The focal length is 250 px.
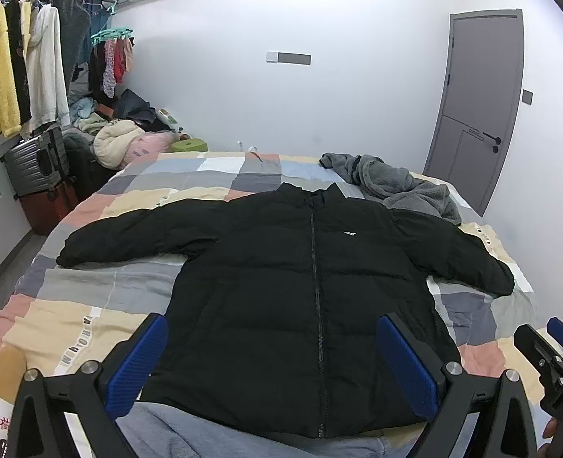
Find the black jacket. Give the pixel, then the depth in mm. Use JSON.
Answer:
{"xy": [298, 300], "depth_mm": 443}

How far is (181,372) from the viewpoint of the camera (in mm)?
300

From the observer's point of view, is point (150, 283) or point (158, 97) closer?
point (150, 283)

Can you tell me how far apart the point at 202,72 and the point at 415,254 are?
6.522ft

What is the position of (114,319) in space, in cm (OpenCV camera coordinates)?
(-34.5, 18.3, 40.2)

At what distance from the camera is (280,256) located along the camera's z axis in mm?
553

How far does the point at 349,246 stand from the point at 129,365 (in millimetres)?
573

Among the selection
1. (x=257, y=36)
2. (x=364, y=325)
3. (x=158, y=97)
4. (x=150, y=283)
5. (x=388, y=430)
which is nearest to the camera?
(x=388, y=430)

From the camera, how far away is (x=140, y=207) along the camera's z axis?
28.85 inches

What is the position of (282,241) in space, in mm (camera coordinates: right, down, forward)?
(3, 30, 599)

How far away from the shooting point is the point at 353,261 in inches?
21.56

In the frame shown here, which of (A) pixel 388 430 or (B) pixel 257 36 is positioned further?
(B) pixel 257 36

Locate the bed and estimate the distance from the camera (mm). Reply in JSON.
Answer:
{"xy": [85, 333], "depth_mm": 363}

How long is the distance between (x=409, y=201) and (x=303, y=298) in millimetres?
520

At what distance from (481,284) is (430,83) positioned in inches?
77.73

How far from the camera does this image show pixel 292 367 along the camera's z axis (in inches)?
12.76

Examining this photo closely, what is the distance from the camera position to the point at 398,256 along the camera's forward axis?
570 millimetres

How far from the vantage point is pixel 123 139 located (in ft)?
4.92

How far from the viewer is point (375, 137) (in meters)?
1.98
